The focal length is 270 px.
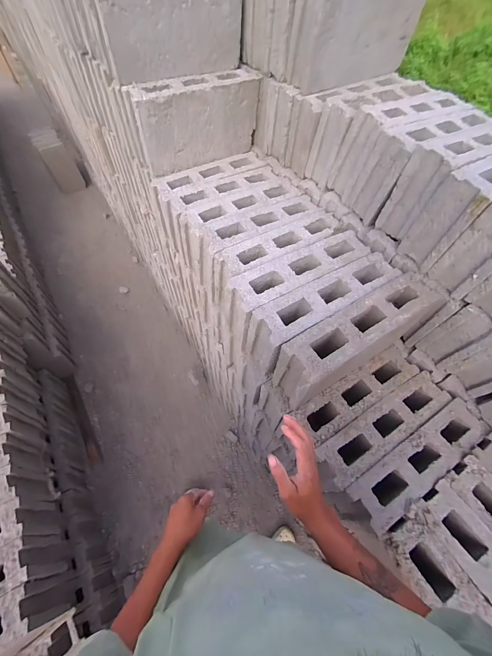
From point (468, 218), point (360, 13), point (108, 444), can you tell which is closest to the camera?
point (468, 218)

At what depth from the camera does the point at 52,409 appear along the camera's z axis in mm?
1289

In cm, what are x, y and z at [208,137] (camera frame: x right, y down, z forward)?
(-12.0, -60.9, 87.7)

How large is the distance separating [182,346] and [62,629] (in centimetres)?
121.9

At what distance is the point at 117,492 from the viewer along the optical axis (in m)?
1.28

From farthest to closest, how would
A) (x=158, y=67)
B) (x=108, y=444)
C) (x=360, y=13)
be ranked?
(x=108, y=444) > (x=158, y=67) > (x=360, y=13)

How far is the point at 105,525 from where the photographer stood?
1.21 metres

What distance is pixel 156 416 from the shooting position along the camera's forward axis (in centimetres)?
149.5

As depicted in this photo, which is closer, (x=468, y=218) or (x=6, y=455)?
(x=468, y=218)

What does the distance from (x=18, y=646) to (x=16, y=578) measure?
0.840 feet

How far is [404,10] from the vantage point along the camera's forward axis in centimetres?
72.3

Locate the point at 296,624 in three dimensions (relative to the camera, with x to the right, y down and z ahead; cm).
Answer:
(3.8, 22.0, 20.3)

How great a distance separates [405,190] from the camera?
642 mm

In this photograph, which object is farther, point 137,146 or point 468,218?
point 137,146

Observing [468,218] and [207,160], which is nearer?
[468,218]

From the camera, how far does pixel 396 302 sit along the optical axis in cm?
70.9

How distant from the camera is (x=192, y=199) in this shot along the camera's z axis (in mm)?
816

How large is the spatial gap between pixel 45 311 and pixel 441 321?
1849mm

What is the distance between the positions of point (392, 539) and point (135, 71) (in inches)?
50.11

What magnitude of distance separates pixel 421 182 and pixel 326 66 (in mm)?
439

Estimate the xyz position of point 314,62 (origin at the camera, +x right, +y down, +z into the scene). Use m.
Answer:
(0.180, -0.694, 0.718)

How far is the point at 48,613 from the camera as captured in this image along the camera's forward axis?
68.0 cm

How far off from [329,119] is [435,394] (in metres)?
0.78
